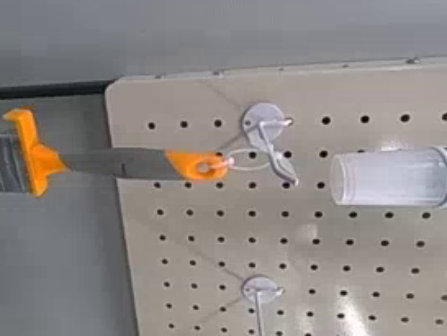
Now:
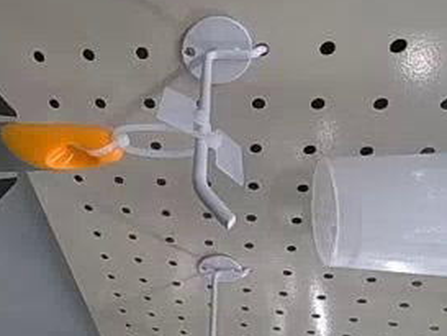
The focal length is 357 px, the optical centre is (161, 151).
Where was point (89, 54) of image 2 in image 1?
[184, 124]
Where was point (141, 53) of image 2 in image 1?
[217, 123]
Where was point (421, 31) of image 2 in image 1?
[376, 112]
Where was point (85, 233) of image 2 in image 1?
[155, 261]
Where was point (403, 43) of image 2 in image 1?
[367, 118]
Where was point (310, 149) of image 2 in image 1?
[321, 185]
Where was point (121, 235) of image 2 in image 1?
[184, 261]
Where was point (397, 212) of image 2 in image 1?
[368, 170]
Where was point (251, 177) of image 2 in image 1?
[284, 207]
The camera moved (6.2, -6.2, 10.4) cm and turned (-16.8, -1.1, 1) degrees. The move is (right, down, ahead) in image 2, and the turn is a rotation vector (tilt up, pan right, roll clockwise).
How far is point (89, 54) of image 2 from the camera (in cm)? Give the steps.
Same point in image 1: (184, 124)
Lens distortion: small
With the camera's turn undone = (184, 124) rotated by (16.8, 1.1, -1) degrees = (191, 12)
Parallax in x = 191 - 89 = 102 px
Pixels from centre = 191 - 161 = 30 px
Depth = (focal length × move right - pixels from centre × move ahead) / parallax = (357 × 6.2 - 30 × 10.4) / 102 = (2213.4 - 312) / 102 = 1901.4 / 102 = 18.6 cm
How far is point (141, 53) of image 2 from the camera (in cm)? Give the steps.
Same point in image 1: (217, 123)
Lens distortion: small
With the camera's turn undone = (217, 123) rotated by (16.8, 1.1, -1) degrees = (227, 10)
Parallax in x = 227 - 141 = 86 px
Pixels from centre = 227 - 161 = 66 px
Depth = (focal length × move right - pixels from centre × move ahead) / parallax = (357 × 6.2 - 66 × 10.4) / 86 = (2213.4 - 686.4) / 86 = 1527 / 86 = 17.8 cm
